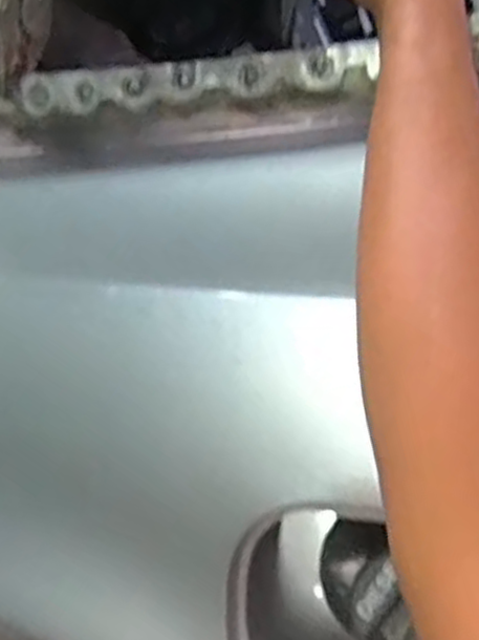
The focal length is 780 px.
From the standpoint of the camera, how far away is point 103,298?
0.432 metres

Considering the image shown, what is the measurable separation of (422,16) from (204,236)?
16.3 cm

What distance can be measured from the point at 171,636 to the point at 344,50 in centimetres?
32.8

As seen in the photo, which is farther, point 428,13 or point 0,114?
point 0,114

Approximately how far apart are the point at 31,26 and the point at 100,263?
0.149 meters

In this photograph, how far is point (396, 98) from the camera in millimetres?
304

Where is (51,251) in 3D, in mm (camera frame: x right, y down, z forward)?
(-101, -39, 438)

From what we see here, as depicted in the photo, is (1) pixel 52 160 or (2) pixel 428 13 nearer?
(2) pixel 428 13

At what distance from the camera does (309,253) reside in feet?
1.291

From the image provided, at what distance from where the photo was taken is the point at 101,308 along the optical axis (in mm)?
433

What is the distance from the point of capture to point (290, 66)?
416mm

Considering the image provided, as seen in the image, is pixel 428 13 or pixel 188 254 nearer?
pixel 428 13

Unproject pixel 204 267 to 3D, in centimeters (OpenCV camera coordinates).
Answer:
(-1.8, -2.9, 41.4)

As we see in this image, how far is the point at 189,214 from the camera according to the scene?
0.417 meters

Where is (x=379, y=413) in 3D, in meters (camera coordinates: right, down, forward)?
(0.045, 0.029, 0.248)

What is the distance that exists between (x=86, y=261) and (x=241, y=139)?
0.107 meters

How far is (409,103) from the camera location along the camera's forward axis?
0.969 feet

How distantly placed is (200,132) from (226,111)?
0.062 ft

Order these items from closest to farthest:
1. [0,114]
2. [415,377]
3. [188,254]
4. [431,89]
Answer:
[415,377]
[431,89]
[188,254]
[0,114]

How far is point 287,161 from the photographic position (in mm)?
403

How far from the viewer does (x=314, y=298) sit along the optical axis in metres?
0.394

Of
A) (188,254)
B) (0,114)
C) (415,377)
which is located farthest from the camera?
(0,114)

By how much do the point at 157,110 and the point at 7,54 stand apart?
0.093 metres
